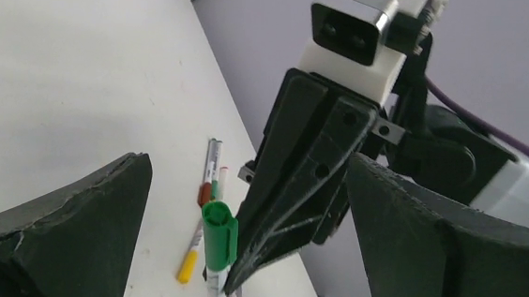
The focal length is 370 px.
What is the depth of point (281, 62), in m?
0.78
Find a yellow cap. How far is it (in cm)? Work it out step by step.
Location: (190, 259)
Edge pixels: (181, 283), (194, 250)
Apparent span = √((194 − 181)² + (283 − 250)²) = 35 px
Physical span ≈ 3.9 cm
Depth = focal length × physical span ÷ apparent span = 370 × 3.9 ÷ 35 = 41.2 cm
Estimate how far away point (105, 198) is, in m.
0.11
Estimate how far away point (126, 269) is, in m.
0.12
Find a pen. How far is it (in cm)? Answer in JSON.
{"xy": [219, 221], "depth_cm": 14.8}
